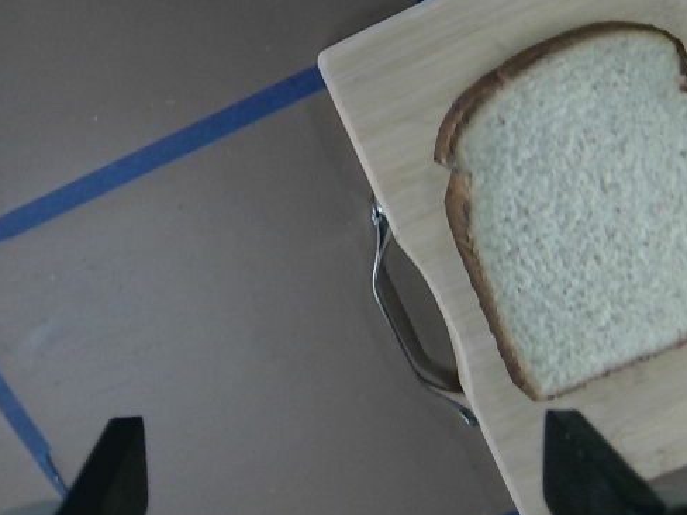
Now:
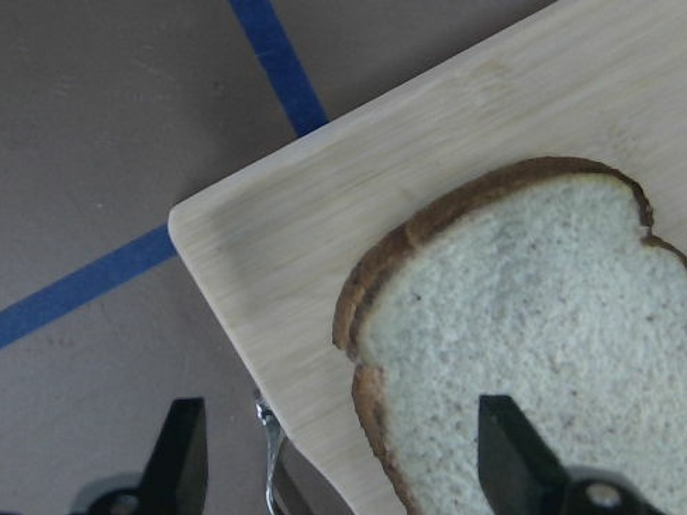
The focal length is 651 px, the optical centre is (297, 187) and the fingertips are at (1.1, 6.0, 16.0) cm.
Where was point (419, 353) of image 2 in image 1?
[500, 166]
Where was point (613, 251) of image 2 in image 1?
[656, 95]
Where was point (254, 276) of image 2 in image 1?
[379, 103]
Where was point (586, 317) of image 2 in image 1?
[631, 147]
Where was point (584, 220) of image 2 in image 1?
[636, 68]
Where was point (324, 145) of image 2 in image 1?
[439, 4]
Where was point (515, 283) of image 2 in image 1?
[578, 115]
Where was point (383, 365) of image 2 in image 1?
[472, 172]
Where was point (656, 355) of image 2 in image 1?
[686, 184]
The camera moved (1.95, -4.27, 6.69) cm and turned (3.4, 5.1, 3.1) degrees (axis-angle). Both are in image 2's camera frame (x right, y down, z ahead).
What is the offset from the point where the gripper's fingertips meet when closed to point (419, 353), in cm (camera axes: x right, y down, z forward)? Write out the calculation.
In image 1: (500, 166)
Lens distortion: small
Corrected for the turn = (500, 166) rotated by (-3.4, -5.1, -3.1) degrees = (438, 196)
Shift in y = 196 − 353 = -157 px
Pixels from centre = 196 − 187 = 9 px
Depth = (focal length × move down − pixels from centre × move ahead) / shift = (651 × (-4.27) − 9 × 6.69) / (-157) = (-2779.77 − 60.21) / (-157) = -2839.98 / (-157) = 18.1 cm
Right of the camera = (x − centre x) × depth / focal length = (419 − 297) × 18.1 / 651 = 3.4 cm
Down from the camera = (y − centre y) × depth / focal length = (353 − 187) × 18.1 / 651 = 4.6 cm
From the fingertips = (right, down, depth) − fingertips = (3.4, 4.6, 18.1) − (1.1, 6.0, 16.0) = (2.3, -1.4, 2.1) cm
Is that point where the fingertips would close? no
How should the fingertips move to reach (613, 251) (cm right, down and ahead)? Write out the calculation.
In image 1: (656, 95)
Lens distortion: small
Corrected for the turn = (656, 95) rotated by (-3.4, -5.1, -3.1) degrees = (577, 120)
Shift in y = 120 − 251 = -131 px
Pixels from centre = 120 − 187 = -67 px
Depth = (focal length × move down − pixels from centre × move ahead) / shift = (651 × (-4.27) − (-67) × 6.69) / (-131) = (-2779.77 − (-448.23)) / (-131) = -2331.54 / (-131) = 17.8 cm
Right of the camera = (x − centre x) × depth / focal length = (613 − 297) × 17.8 / 651 = 8.6 cm
Down from the camera = (y − centre y) × depth / focal length = (251 − 187) × 17.8 / 651 = 1.7 cm
From the fingertips = (right, down, depth) − fingertips = (8.6, 1.7, 17.8) − (1.1, 6.0, 16.0) = (7.5, -4.3, 1.8) cm
Is that point where the fingertips would close? no
